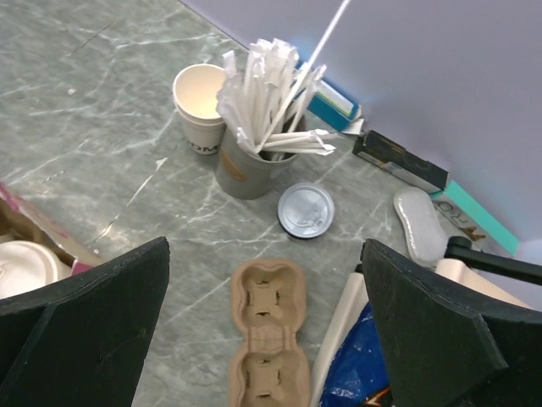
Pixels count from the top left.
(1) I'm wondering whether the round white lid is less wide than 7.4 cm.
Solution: No.
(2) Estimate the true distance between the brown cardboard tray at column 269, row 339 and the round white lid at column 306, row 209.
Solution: 21.4 cm.
